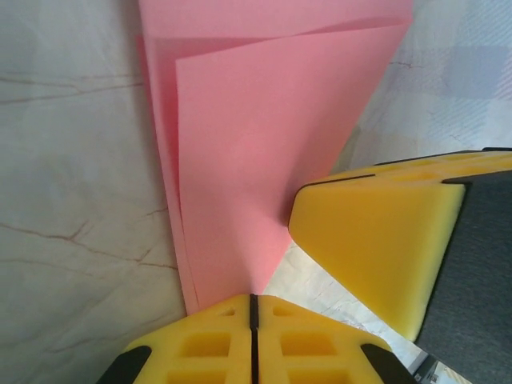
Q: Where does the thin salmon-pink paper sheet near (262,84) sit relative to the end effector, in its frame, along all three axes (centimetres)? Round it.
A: right: 0, up: 6, forward: 1
